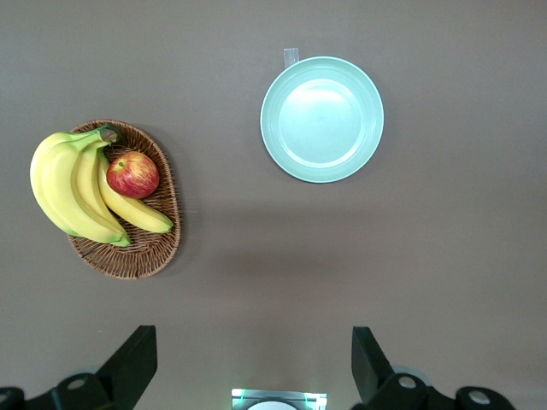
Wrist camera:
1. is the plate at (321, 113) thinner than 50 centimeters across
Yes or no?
Yes
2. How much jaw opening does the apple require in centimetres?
7.6 centimeters
